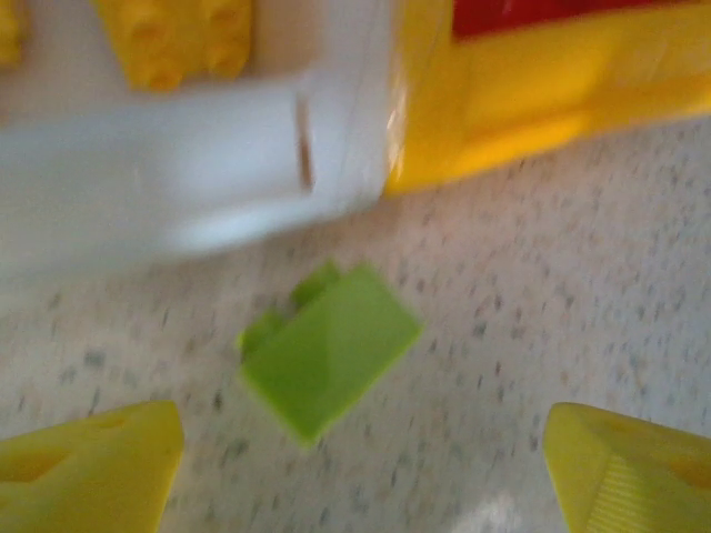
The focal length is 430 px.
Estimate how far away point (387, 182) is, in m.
0.086
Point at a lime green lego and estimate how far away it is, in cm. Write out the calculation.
Position in the image: (312, 363)
Opposite edges: (265, 399), (387, 289)
Apparent span = sqrt((387 - 265)^2 + (399 - 289)^2) = 164 px
Physical span ≈ 3.0 cm
Distance = focal length * physical span / apparent span = 430 * 3.0 / 164 = 7.9 cm
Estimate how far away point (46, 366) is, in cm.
9.5
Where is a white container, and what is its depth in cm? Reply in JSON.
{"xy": [119, 178], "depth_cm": 6.8}
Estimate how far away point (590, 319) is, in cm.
13.1
